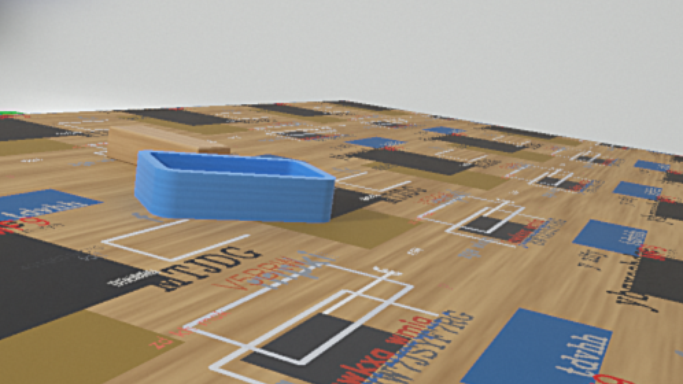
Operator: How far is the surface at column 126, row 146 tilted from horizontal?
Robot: 90°
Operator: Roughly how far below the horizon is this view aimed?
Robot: 10°
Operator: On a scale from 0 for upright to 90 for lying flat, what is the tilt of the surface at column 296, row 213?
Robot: 0°
